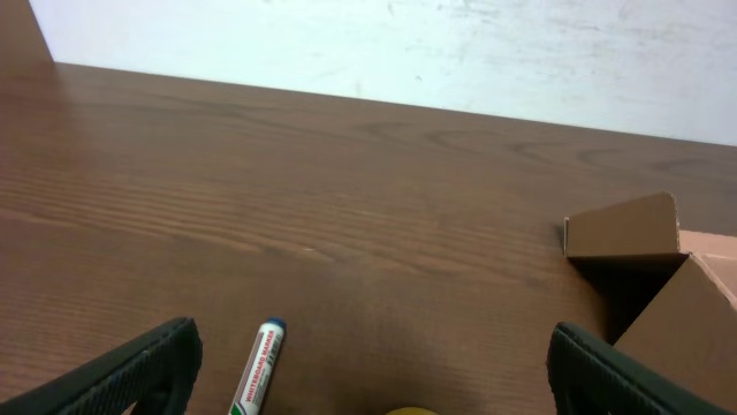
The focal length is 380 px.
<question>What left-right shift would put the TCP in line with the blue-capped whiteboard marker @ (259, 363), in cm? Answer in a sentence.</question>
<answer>To line the gripper up with the blue-capped whiteboard marker @ (259, 363), it needs to move 6.7 cm to the left.</answer>
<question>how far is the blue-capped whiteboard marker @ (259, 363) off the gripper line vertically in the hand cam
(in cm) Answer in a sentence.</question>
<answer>The up/down move of the end effector in its own frame that lines it up with the blue-capped whiteboard marker @ (259, 363) is 10.9 cm down.</answer>
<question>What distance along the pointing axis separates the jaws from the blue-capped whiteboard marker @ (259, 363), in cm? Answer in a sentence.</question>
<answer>Moving straight along its axis, the tool tip reaches the level of the blue-capped whiteboard marker @ (259, 363) after 8.8 cm.</answer>
